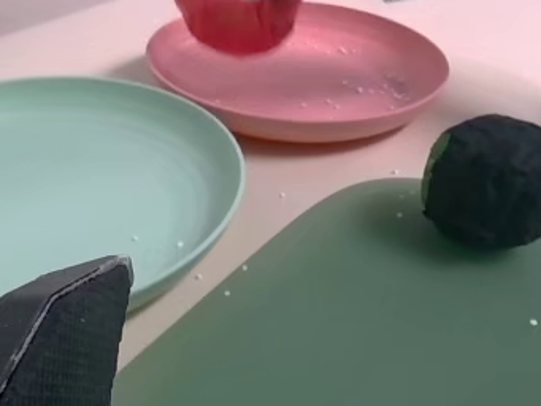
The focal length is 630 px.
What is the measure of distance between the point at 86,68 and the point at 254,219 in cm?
20.0

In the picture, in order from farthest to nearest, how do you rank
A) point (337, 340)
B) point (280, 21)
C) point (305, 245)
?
point (280, 21) → point (305, 245) → point (337, 340)

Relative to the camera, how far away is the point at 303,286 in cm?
25.6

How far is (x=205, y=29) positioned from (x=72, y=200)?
12.7 cm

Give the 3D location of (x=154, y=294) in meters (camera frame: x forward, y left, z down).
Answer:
(0.244, 0.045, 0.036)

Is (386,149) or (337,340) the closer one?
(337,340)

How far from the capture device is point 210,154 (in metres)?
0.318

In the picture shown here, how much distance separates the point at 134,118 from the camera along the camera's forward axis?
13.69 inches

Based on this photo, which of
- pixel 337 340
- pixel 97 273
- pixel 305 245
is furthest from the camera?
pixel 305 245

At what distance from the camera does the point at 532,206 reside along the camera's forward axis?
24.4 centimetres

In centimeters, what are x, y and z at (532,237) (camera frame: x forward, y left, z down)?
(25.6, -10.9, 1.4)

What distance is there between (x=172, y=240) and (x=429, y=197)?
113 millimetres

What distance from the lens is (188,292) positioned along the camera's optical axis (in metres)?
0.254

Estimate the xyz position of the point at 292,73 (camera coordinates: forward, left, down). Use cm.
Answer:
(42.2, -1.5, -8.6)

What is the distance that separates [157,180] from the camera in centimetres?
31.3

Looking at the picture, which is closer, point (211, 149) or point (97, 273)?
point (97, 273)

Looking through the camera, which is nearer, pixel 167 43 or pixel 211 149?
pixel 211 149

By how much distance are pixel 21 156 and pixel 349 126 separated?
0.564ft

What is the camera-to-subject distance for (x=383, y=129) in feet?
1.155

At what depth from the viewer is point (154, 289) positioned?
0.785ft

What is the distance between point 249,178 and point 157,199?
0.051 metres

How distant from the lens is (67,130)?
1.125ft

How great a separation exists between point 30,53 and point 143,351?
30.1 centimetres
